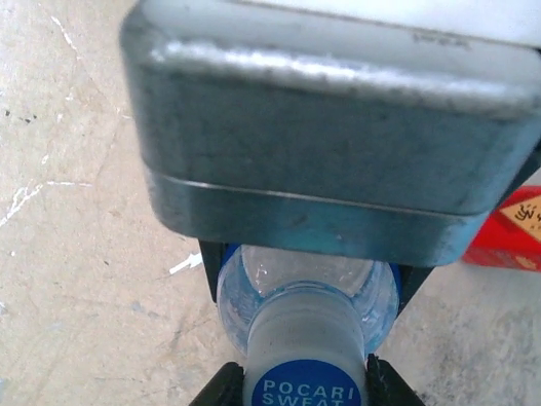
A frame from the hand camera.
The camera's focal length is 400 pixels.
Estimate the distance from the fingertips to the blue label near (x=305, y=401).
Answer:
around 0.8 centimeters
